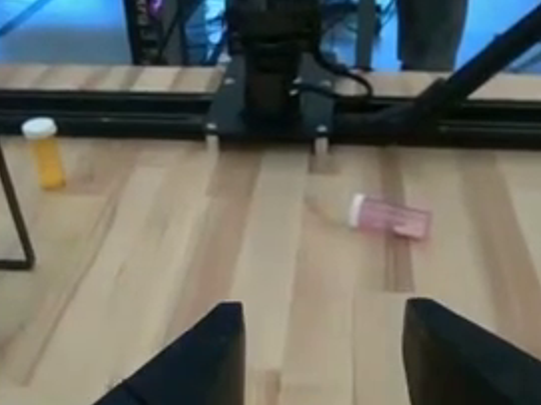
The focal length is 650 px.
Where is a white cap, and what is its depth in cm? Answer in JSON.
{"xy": [38, 128], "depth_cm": 55.6}
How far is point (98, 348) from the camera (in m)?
0.425
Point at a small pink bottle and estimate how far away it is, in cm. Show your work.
Pixel: (380, 214)
Edge pixels: (350, 209), (427, 228)
Apparent size = √((427 − 350)² + (228 − 209)²) = 79 px
Actual size ≈ 6.3 cm
Depth = focal length × actual size ÷ apparent size = 650 × 6.3 ÷ 79 = 51.8 cm
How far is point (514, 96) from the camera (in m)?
0.715
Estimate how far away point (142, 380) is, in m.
0.076
